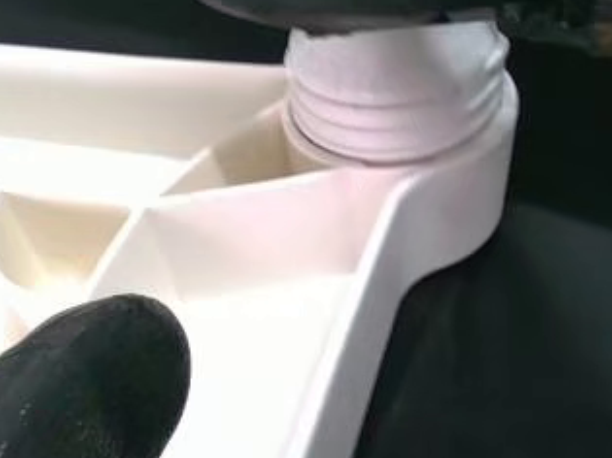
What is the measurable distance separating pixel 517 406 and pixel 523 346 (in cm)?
1.6

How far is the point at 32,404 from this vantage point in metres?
0.07

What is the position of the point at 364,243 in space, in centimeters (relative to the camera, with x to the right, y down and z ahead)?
(1.3, 0.3, 17.8)

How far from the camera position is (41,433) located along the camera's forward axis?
0.222ft

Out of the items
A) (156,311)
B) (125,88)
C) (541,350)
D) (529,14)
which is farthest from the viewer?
(125,88)

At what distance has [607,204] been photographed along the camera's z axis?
0.19 meters

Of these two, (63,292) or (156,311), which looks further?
(63,292)

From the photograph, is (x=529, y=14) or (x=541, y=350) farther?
(x=541, y=350)

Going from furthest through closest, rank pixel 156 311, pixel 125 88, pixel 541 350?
pixel 125 88
pixel 541 350
pixel 156 311

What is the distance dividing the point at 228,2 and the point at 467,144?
0.06 meters

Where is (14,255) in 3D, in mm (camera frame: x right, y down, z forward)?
(-66, 6, 187)

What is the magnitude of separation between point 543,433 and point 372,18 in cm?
8.6

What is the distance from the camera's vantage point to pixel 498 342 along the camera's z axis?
0.563 feet

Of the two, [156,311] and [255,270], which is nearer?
[156,311]

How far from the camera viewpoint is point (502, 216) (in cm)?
19.7

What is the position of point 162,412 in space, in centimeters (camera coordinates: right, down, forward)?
(-1.7, 2.2, 9.4)

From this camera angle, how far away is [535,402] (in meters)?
0.16

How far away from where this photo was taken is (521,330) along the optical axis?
6.78 inches

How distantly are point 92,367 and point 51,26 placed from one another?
210 millimetres

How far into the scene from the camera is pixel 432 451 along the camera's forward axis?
0.513 ft

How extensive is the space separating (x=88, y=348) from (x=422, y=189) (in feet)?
0.34

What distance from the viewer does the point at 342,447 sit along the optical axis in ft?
0.48

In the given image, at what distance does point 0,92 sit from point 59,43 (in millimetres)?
43
